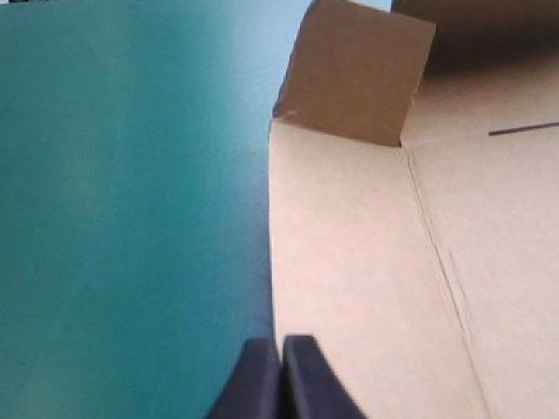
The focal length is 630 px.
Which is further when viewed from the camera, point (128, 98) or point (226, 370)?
point (128, 98)

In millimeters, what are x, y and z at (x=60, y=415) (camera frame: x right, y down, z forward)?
(-107, 101, 310)

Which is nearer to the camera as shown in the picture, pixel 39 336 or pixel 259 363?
pixel 259 363

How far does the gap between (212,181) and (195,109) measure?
102 mm

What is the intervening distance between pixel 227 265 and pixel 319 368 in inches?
11.23

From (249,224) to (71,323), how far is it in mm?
125

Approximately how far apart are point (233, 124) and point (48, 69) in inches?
8.25

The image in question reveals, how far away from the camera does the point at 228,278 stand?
0.375m

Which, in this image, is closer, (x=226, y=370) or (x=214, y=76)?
(x=226, y=370)

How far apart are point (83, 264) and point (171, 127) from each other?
0.517 feet

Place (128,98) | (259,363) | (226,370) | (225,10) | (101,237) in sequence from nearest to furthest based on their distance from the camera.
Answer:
(259,363) → (226,370) → (101,237) → (128,98) → (225,10)

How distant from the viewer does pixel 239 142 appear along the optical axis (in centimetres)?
48.5

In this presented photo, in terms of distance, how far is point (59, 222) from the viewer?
0.423 meters

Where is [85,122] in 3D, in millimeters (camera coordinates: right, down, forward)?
(-159, -71, 519)

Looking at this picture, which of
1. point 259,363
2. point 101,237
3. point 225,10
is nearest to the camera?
point 259,363

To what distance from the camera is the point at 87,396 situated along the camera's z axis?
1.040ft

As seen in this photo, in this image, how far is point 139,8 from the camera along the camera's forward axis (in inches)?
27.44

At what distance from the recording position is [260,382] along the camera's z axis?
0.316 feet

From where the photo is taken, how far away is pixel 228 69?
22.72 inches

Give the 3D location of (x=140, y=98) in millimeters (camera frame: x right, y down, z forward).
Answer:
(-120, -96, 546)

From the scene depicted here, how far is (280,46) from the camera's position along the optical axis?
1.995ft

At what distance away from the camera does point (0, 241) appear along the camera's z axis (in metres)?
0.411

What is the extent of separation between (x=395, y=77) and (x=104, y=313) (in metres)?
0.205
